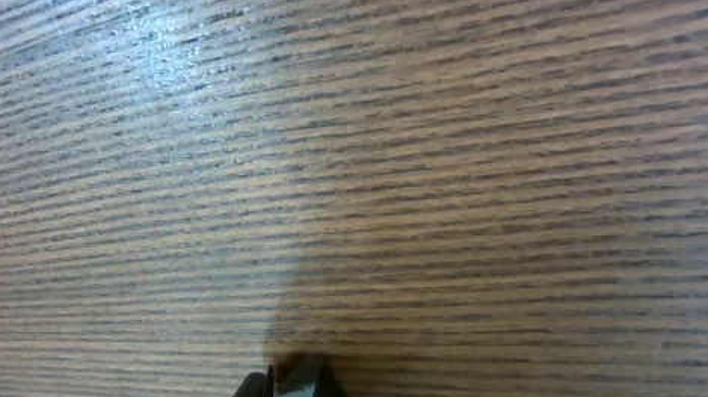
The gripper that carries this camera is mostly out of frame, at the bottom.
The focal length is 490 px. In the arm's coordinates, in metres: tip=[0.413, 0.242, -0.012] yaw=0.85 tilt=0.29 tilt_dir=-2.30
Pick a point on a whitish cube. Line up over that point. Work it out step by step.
Whitish cube: at (292, 376)
Going straight down, the gripper lands at: (298, 382)
Offset right in the image ≈ -0.001 m
Offset up in the image ≈ 0.002 m
Image right, in the arm's axes = (cos(yaw), sin(yaw)) = (cos(0.85), sin(0.85)) = (0.660, 0.751)
Image up, in the arm's axes = (-sin(yaw), cos(yaw)) = (-0.751, 0.660)
Move = offset right × image right + offset up × image up = -0.001 × (0.660, 0.751) + 0.002 × (-0.751, 0.660) = (-0.002, 0.001) m
Target = tip + move = (0.413, 0.242) + (-0.002, 0.001) = (0.411, 0.243) m
Distance to move = √((-0.002)² + 0.001²) = 0.002 m
Lined up before moving (within 0.02 m)? 0.002 < 0.02, so yes
